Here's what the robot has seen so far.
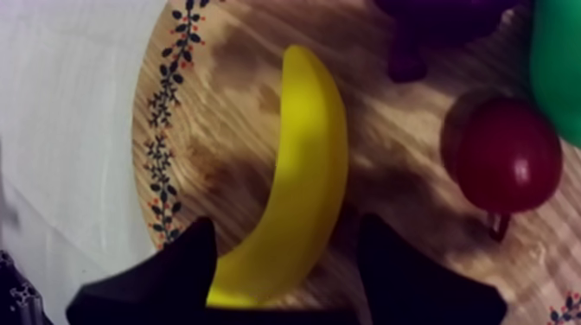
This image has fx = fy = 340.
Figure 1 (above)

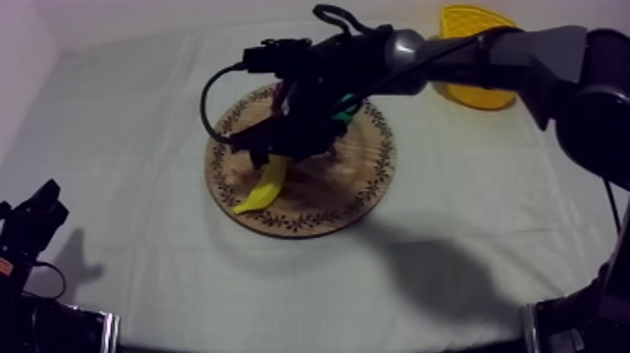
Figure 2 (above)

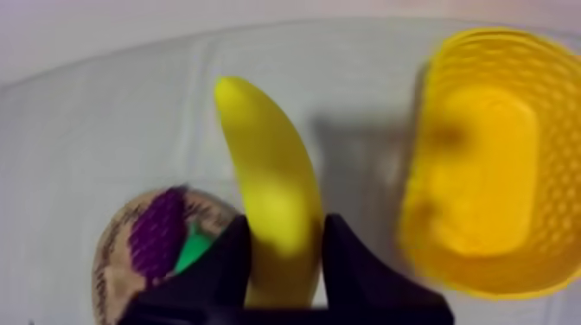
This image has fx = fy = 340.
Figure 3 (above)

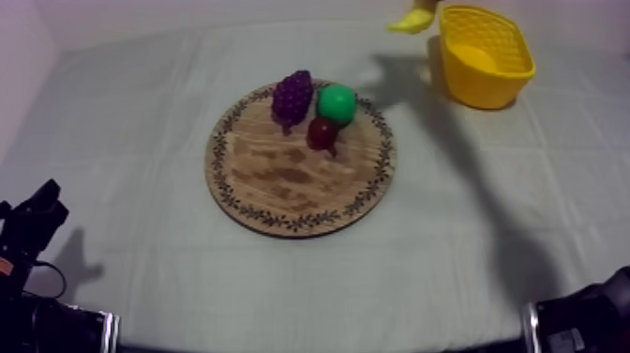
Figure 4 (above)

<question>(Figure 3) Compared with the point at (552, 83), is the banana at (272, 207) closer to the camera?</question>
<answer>Yep</answer>
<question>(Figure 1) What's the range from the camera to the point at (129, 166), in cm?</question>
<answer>Seen from the camera, the point at (129, 166) lies at a depth of 20.2 cm.</answer>
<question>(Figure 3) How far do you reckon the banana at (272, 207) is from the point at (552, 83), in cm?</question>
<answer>From the banana at (272, 207) to the point at (552, 83) it is 31.7 cm.</answer>
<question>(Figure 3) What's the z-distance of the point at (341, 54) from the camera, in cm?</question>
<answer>The depth at the point at (341, 54) is 37.6 cm.</answer>
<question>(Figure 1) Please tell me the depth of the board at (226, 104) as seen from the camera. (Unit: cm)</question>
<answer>The camera is separated from the board at (226, 104) by 17.5 cm.</answer>
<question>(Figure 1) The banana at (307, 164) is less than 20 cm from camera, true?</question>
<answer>Yep</answer>
